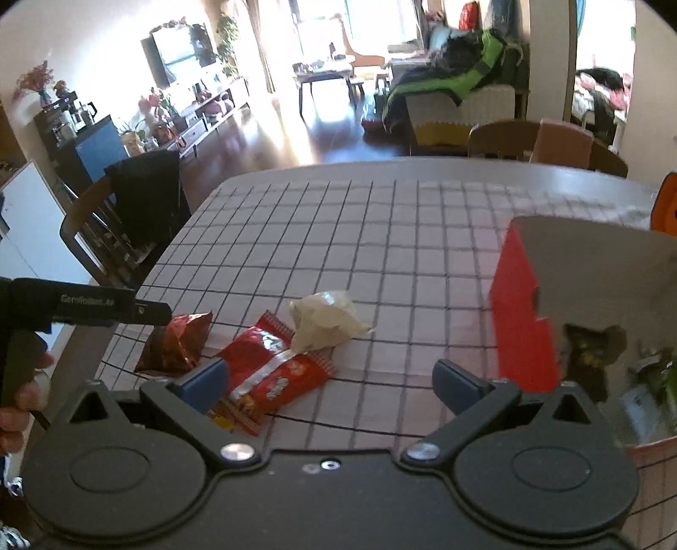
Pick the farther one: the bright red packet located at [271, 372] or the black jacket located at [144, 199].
black jacket
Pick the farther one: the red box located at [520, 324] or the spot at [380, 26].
spot at [380, 26]
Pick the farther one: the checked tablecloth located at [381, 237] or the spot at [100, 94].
spot at [100, 94]
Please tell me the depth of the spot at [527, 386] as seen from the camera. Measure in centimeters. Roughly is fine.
20
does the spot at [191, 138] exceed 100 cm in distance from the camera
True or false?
true
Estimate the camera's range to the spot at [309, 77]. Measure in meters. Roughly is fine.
2.81
